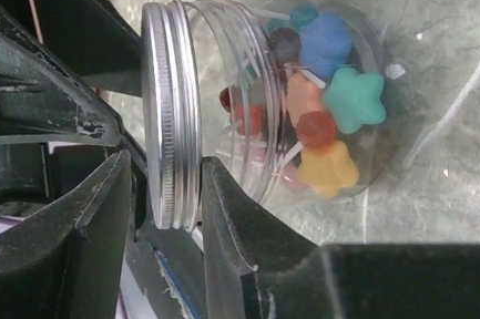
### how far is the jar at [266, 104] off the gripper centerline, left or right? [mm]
Close to 31 mm to the right.

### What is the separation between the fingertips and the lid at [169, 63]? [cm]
Distance is 3.1 cm.

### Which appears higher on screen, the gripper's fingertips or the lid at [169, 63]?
In the 2D image, the lid at [169, 63] appears higher than the gripper's fingertips.

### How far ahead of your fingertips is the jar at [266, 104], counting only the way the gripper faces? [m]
Close to 0.013 m.

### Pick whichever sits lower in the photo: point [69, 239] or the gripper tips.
Point [69, 239] is lower in the photo.

